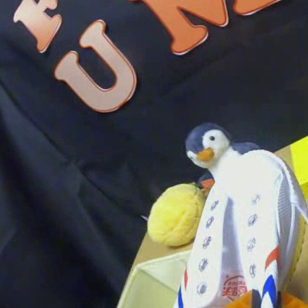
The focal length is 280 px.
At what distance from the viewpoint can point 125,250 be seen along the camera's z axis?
112.0 cm

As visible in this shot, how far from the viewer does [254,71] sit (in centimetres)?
70.1

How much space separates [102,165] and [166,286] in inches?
29.87

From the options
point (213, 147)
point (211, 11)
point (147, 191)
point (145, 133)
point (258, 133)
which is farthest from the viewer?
point (147, 191)

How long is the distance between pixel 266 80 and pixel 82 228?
0.920 m

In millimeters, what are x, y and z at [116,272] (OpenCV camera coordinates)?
(-196, 541, 1091)

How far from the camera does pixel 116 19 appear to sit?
2.556 feet

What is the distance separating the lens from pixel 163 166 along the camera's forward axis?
101.1cm

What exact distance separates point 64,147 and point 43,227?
1.204ft

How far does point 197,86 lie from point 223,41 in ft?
0.551

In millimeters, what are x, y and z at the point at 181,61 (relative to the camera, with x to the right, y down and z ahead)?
(60, -300, 773)

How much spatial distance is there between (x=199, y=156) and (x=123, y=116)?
1.488ft

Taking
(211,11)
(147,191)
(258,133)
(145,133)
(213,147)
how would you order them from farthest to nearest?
(147,191) > (145,133) > (258,133) > (211,11) > (213,147)

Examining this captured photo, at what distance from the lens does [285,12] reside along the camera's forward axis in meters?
0.580

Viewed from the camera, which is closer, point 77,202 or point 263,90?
point 263,90

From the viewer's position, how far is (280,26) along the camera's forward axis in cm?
60.6

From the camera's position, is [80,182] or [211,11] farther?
[80,182]

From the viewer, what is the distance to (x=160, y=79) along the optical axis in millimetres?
829

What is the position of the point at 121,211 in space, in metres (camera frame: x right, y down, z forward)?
(-0.147, 0.265, 1.163)

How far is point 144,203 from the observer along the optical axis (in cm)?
113.3

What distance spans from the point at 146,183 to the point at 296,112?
625 millimetres

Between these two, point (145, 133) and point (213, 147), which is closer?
point (213, 147)

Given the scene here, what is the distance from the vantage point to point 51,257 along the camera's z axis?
1.016m
